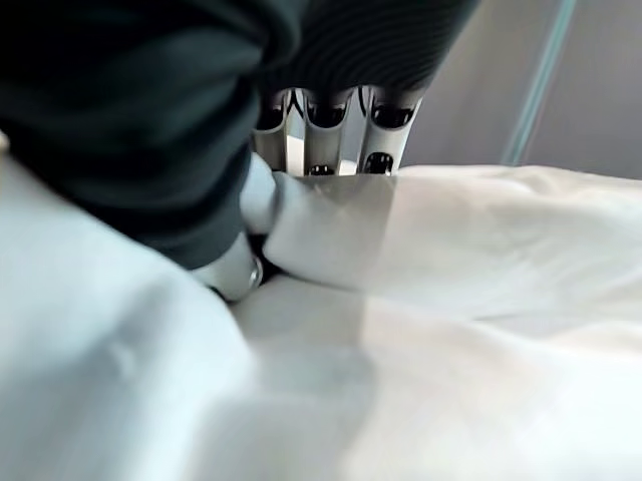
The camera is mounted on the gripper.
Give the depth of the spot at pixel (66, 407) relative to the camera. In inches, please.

around 2.7 in

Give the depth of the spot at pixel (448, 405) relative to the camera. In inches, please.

around 4.4 in

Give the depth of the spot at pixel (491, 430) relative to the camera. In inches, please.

around 4.3 in

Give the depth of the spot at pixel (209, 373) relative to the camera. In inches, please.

around 3.7 in

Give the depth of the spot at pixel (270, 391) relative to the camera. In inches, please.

around 4.1 in

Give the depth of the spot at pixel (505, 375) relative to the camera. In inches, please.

around 4.8 in

